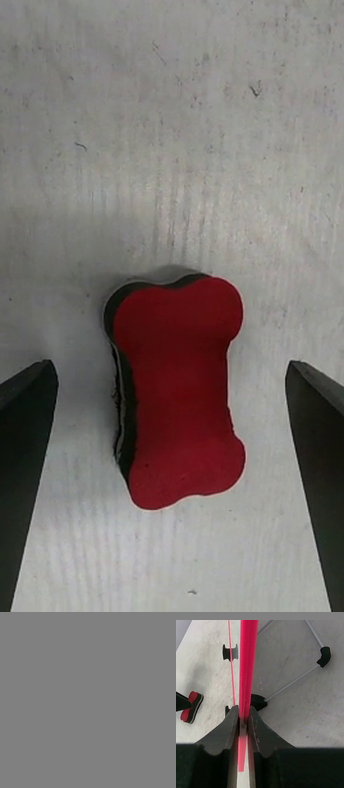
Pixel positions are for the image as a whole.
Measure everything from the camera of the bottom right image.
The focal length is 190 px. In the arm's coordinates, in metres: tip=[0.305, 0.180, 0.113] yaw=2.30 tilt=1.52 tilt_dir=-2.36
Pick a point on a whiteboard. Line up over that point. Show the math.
Whiteboard: at (302, 711)
Spot straight below the gripper: (308, 742)
Gap right in the picture ≈ 0.000 m
Gap up in the picture ≈ 0.038 m
Picture right, in the arm's axes = (cos(yaw), sin(yaw)) = (cos(2.30), sin(2.30)) = (-0.666, 0.746)
Picture up, in the arm's axes = (-sin(yaw), cos(yaw)) = (-0.746, -0.666)
Move = gap right * picture right + gap up * picture up = 0.000 * (-0.666, 0.746) + 0.038 * (-0.746, -0.666) = (-0.028, -0.025) m
Goal = tip + move = (0.305, 0.180) + (-0.028, -0.025) = (0.277, 0.155) m
Distance to move = sqrt((-0.028)^2 + (-0.025)^2) = 0.038 m
Already lined up (within 0.02 m)? 0.038 >= 0.02, so no
